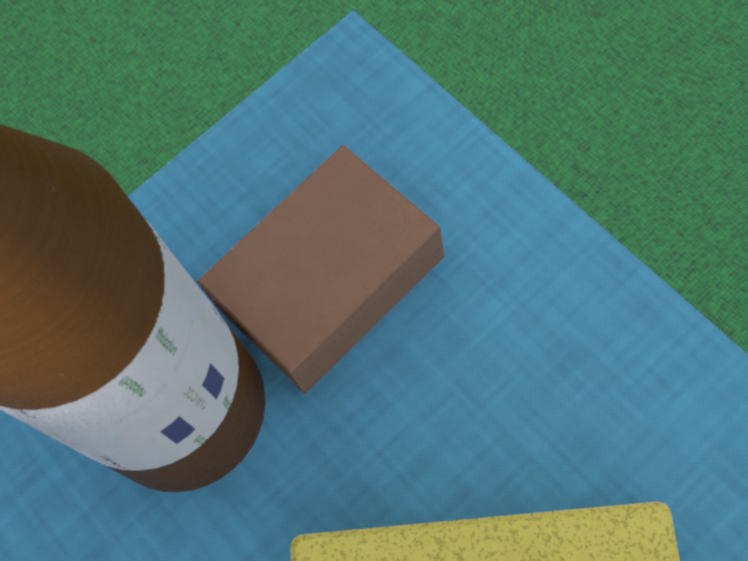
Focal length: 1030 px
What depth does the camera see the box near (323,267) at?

344 mm

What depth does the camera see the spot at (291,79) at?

405 mm

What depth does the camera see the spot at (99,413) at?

256 mm

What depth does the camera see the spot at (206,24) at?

1286 mm

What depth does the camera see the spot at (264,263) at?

347 mm

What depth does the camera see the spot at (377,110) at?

396 mm

